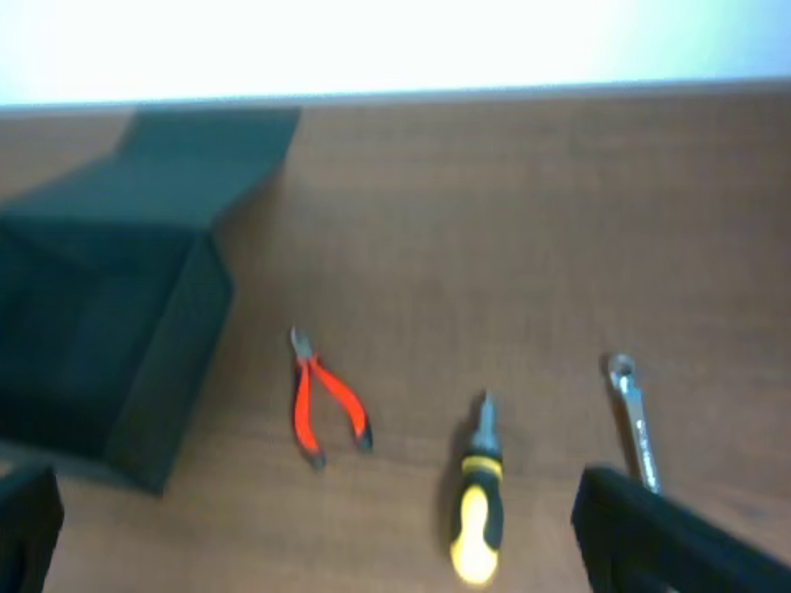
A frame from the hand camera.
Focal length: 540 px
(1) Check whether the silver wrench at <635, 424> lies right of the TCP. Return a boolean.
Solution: true
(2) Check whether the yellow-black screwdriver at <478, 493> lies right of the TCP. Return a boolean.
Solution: true
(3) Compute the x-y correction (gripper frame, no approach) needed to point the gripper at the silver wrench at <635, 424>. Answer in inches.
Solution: The sideways and vertical offset from the gripper's axis to the silver wrench at <635, 424> is 8.3 inches to the right and 6.0 inches down.
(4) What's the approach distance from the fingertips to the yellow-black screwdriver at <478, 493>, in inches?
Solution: Roughly 6.6 inches.
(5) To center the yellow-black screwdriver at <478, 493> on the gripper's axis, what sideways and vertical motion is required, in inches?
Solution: You'd move 3.7 inches to the right and 6.6 inches down.
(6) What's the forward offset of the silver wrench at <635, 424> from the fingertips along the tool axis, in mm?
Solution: About 214 millimeters, forward only.
